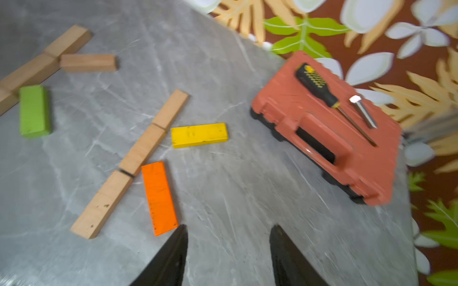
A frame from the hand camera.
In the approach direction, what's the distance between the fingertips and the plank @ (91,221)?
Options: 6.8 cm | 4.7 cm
6.8 cm
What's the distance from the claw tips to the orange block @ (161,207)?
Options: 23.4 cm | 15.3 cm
15.3 cm
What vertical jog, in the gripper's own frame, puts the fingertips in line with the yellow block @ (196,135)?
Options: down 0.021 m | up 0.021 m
down 0.021 m
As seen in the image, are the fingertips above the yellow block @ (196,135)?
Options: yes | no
no
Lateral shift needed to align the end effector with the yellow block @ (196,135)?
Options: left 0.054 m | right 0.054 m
left 0.054 m
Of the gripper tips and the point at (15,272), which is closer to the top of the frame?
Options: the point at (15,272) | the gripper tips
the gripper tips
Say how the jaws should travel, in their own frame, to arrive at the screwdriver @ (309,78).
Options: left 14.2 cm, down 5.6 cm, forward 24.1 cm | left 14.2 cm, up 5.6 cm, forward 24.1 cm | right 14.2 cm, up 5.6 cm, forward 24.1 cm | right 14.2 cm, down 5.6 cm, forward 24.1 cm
right 14.2 cm, up 5.6 cm, forward 24.1 cm
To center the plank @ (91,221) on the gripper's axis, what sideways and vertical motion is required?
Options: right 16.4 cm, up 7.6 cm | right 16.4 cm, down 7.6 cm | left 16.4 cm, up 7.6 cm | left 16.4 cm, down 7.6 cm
left 16.4 cm, down 7.6 cm
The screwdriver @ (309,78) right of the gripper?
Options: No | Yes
Yes
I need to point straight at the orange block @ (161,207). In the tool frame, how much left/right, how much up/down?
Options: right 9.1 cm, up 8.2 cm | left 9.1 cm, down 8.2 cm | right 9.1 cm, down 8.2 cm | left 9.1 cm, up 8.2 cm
left 9.1 cm, down 8.2 cm
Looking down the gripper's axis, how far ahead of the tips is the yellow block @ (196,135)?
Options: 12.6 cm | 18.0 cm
18.0 cm
